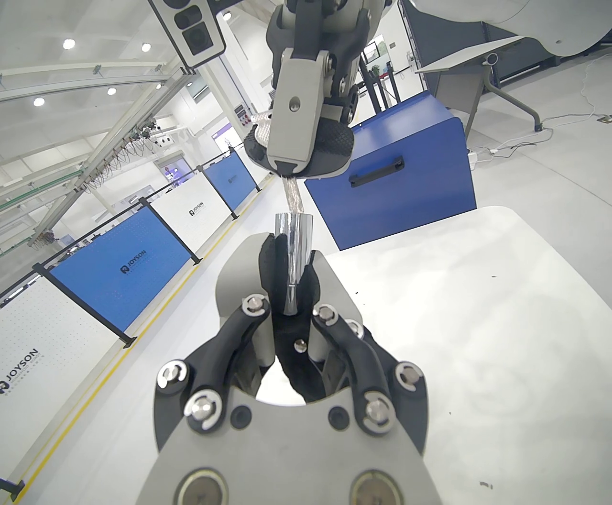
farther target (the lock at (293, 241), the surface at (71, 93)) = surface at (71, 93)
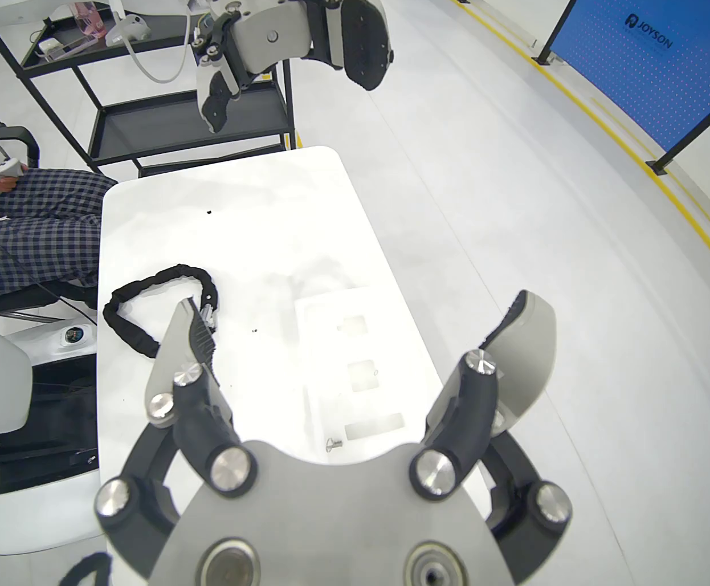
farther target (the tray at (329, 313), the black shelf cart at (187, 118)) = black shelf cart
